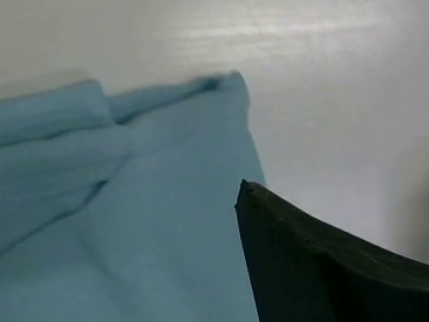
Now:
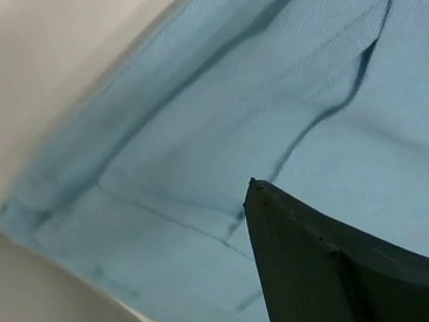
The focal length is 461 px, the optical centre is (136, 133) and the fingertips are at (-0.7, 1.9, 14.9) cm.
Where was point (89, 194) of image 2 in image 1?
out of view
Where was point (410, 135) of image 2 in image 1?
[105, 259]
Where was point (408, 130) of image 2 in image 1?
[105, 254]
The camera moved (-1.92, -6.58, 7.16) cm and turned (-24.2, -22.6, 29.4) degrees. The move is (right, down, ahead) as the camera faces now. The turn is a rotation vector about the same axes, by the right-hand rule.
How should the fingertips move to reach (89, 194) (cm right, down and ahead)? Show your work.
In image 1: out of view, so can't triangulate
Estimated depth ~ 23.1 cm
Right of the camera = (x - centre x) * depth / focal length = (89 - 136) * 23.1 / 461 = -2.4 cm
Down from the camera = (y - centre y) * depth / focal length = (194 - 133) * 23.1 / 461 = 3.1 cm
Offset = (right, down, depth) - fingertips = (-2.4, 3.1, 23.1) - (-0.7, 1.9, 14.9) = (-1.7, 1.2, 8.2) cm
Between the fingers? no
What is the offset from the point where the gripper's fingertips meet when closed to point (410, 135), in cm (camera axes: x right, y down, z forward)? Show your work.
In image 1: (105, 259)
Lens distortion: small
Without the rotation = (105, 259) rotated by (24.2, 22.6, -29.4) degrees = (305, 18)
Parallax in y = 18 - 135 = -117 px
Pixels from centre = 18 - 133 = -115 px
Depth = (focal length * move down - pixels from centre * move ahead) / parallax = (461 * (-6.58) - (-115) * 7.16) / (-117) = (-3033.38 - (-823.4)) / (-117) = -2209.98 / (-117) = 18.9 cm
Right of the camera ~ 11.4 cm
Down from the camera ~ 0.1 cm
Offset = (right, down, depth) - fingertips = (11.4, 0.1, 18.9) - (-0.7, 1.9, 14.9) = (12.1, -1.8, 4.0) cm
Between the fingers? no
